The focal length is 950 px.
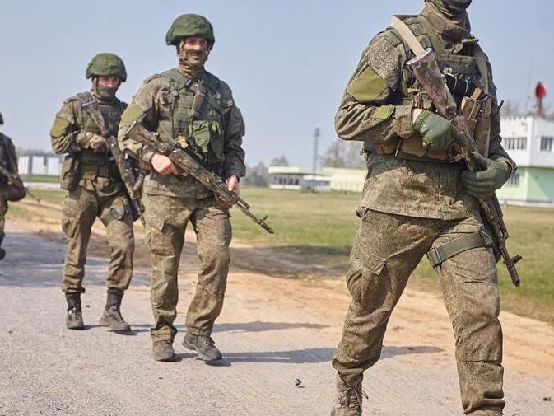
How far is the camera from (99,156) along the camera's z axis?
8.74 metres

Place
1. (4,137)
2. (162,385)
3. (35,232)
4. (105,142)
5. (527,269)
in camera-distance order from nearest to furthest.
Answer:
1. (162,385)
2. (105,142)
3. (4,137)
4. (527,269)
5. (35,232)

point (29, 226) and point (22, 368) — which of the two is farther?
point (29, 226)

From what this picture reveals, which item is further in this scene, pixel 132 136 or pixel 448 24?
pixel 132 136

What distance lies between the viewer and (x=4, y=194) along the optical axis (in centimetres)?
1378

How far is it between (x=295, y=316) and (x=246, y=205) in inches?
105

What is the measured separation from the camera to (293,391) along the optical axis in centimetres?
635

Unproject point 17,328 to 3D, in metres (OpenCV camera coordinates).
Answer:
(-2.32, 1.07, 8.33)

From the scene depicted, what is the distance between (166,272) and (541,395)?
2.86 metres

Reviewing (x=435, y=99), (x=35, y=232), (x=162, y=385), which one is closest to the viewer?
(x=435, y=99)

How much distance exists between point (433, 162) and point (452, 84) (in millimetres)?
398

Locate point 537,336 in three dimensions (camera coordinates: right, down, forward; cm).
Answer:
(267, 132, 985)

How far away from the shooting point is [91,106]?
8650mm

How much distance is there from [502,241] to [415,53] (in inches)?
45.2

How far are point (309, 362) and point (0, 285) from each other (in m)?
5.26

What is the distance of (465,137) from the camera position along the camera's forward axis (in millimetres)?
4658

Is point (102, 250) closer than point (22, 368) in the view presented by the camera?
No

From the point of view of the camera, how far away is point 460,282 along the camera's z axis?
464cm

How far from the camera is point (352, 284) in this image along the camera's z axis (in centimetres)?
501

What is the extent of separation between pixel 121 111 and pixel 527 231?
26.2m

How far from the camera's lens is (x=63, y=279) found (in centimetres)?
860

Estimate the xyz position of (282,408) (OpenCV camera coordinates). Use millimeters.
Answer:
(35, 1240, 5850)

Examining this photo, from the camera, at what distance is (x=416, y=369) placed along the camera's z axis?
24.4 ft
